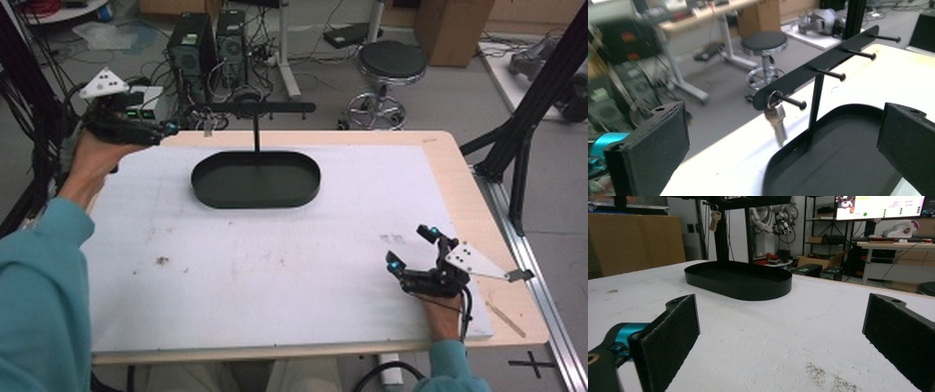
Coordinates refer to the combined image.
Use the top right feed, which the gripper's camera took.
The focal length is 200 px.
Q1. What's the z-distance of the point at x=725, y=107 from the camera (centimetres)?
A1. Looks like 157.0 centimetres.

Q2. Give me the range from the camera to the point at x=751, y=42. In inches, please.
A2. Maybe 50.7 inches.

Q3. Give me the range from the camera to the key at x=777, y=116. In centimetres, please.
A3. The camera is 22.0 centimetres from the key at x=777, y=116.

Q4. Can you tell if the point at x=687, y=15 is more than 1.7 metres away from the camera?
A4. No

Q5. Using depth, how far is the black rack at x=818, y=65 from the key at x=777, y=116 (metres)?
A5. About 0.084 metres apart.

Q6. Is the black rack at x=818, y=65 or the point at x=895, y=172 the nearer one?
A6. The black rack at x=818, y=65 is nearer the lens.

